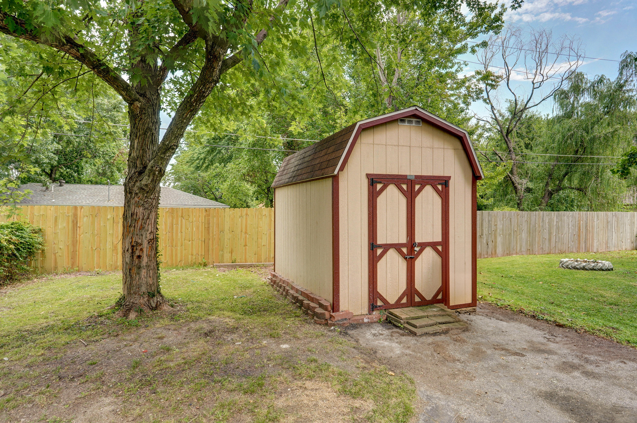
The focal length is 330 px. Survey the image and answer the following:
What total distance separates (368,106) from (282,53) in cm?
293

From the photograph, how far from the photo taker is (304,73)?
55.5 feet

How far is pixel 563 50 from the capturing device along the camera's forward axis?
16.8 m

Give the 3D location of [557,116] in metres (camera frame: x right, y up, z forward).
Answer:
(12.79, 5.10, 17.48)

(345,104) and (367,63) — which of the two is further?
(345,104)

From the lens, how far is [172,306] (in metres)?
5.55

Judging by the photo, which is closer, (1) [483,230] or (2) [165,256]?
(2) [165,256]

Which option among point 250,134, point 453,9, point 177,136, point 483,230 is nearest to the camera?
point 177,136

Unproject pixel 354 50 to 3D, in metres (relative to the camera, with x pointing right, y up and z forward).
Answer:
(0.71, 3.17, 6.41)

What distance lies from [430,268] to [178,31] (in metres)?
5.56

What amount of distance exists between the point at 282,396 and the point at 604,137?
20.2m

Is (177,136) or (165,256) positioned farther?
(165,256)

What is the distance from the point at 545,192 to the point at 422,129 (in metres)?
17.6

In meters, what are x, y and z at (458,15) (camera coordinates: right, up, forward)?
(2.85, 4.02, 6.67)

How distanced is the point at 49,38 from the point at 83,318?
384 centimetres

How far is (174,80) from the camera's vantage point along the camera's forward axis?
21.6 feet

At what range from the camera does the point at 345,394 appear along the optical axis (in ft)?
9.87

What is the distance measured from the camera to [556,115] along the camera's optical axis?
1753 cm

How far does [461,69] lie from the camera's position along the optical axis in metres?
14.4

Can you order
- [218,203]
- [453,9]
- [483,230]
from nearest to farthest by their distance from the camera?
[453,9]
[483,230]
[218,203]

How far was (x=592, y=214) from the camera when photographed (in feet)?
45.0

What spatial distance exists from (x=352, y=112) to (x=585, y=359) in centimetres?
655

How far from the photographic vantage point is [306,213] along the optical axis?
6.16 m
